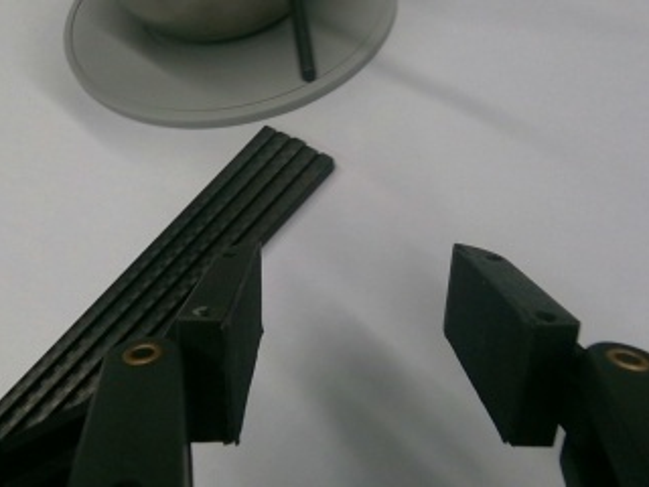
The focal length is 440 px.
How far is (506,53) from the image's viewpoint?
188mm

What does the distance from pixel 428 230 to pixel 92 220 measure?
0.121m

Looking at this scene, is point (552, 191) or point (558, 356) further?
point (552, 191)

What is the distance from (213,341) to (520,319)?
1.85 inches

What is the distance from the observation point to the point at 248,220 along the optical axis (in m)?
0.150

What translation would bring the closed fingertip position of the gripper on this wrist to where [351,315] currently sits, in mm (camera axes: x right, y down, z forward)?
(3, 16, 24)

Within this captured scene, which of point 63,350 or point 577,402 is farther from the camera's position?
point 63,350

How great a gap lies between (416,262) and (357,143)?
54 mm

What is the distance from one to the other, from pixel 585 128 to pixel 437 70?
0.061m

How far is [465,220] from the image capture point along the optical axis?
0.493 feet

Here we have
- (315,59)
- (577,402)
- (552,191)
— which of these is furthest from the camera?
(315,59)

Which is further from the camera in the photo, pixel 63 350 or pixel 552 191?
pixel 552 191

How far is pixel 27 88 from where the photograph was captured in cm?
19.6

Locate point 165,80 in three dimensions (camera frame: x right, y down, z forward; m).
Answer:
(-0.068, -0.070, 0.186)

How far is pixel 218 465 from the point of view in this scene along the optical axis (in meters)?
0.119

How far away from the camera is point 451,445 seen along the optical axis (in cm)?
11.8

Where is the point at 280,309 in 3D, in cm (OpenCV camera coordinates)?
(-1.4, 2.1, 13.9)

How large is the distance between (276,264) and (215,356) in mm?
80

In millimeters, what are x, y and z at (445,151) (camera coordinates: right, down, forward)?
(45, -34, 165)

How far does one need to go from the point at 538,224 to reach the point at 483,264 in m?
0.076

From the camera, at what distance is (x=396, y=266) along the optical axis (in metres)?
0.144

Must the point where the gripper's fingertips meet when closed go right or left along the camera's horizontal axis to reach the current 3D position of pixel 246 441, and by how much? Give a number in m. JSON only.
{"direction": "left", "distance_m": 0.027}

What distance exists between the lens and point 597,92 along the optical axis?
0.174m

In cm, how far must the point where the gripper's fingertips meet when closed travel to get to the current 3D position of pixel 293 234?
4.3

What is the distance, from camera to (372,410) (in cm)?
12.3

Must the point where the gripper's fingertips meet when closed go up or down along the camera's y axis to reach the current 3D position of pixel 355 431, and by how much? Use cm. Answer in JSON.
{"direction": "down", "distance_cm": 4.5}

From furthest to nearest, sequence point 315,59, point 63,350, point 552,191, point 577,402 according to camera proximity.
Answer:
point 315,59, point 552,191, point 63,350, point 577,402
